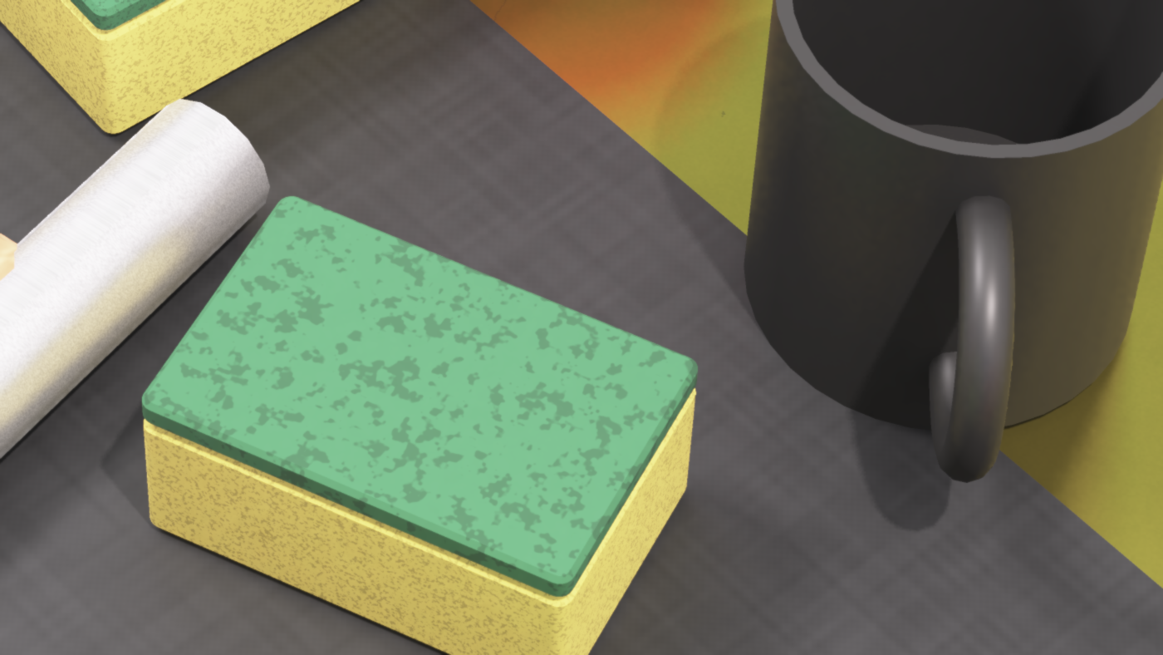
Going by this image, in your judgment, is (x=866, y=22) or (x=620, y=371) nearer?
(x=620, y=371)

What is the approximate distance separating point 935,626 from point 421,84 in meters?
0.162

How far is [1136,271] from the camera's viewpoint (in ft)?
2.653

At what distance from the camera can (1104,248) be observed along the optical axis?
2.567ft

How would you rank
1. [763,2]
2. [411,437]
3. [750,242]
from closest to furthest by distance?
[411,437]
[750,242]
[763,2]

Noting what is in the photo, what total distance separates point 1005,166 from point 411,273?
111 mm

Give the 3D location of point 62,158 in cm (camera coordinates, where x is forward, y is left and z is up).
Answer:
(84.6, 10.3, 3.3)

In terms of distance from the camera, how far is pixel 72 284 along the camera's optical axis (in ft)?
2.607

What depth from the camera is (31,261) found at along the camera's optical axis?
79.6 cm

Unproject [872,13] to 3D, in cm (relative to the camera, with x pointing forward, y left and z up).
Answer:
(82.3, -5.6, 6.0)

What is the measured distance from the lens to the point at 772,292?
813 mm

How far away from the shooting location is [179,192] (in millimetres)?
810

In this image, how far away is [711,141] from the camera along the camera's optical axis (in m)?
0.858

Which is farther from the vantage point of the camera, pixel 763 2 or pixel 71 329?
pixel 763 2

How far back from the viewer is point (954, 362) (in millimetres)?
792

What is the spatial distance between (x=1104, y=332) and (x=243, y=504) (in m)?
0.168

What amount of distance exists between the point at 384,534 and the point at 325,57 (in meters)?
0.143
